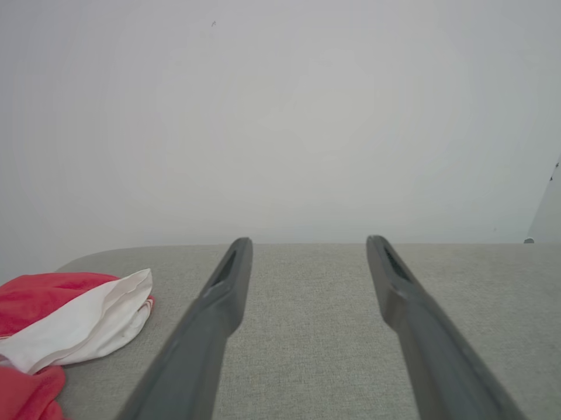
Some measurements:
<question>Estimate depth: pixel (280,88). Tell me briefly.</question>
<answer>51.5cm.</answer>
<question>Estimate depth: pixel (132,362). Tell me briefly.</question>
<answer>27.6cm.</answer>
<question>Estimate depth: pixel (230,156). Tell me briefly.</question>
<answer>55.8cm.</answer>
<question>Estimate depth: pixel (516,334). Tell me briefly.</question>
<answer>27.3cm.</answer>
